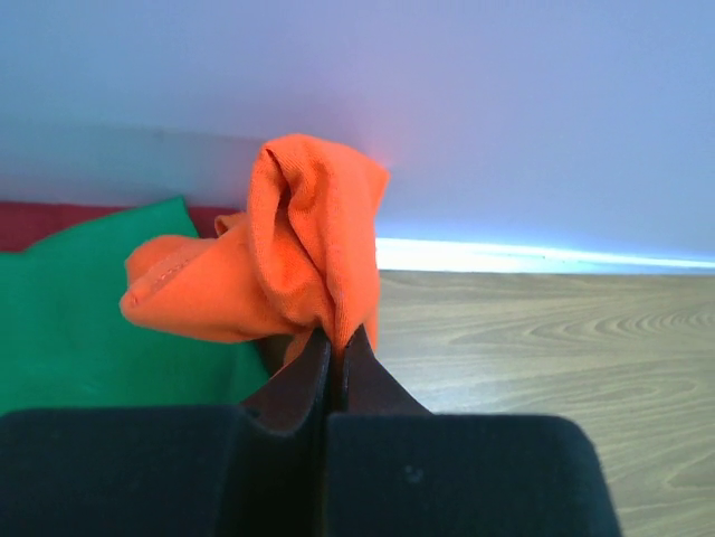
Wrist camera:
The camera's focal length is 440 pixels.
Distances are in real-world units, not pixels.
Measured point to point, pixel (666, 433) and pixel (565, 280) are 20 centimeters apart.
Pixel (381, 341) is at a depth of 40 centimeters.
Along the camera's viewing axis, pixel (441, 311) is 43 centimeters out.
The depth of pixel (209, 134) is 24 centimeters.
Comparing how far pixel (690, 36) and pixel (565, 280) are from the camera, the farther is pixel (565, 280).
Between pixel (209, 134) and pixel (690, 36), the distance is 24 centimeters.
